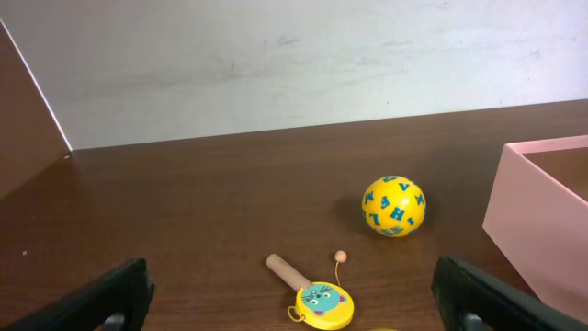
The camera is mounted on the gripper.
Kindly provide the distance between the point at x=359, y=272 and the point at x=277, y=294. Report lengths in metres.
0.086
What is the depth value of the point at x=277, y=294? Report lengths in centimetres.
29.4
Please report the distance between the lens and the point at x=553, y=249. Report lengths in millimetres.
232
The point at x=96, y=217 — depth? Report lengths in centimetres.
44.5
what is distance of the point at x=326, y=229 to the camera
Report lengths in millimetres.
364
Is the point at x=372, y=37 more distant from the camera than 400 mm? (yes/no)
yes
